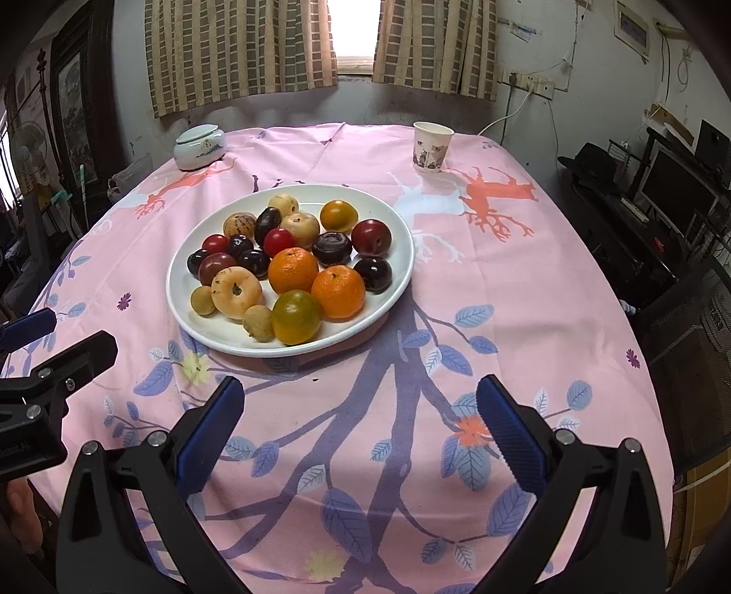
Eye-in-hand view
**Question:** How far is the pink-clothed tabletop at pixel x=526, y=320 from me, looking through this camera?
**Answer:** 23.8 centimetres

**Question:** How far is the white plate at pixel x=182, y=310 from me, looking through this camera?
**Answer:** 21.7 centimetres

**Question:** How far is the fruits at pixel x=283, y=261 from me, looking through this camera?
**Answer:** 23.5 centimetres

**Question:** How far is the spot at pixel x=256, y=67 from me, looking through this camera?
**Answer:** 75.8 centimetres

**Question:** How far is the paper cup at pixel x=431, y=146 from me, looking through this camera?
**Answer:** 41.7 centimetres

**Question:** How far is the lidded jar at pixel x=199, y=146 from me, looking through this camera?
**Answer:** 48.4 centimetres

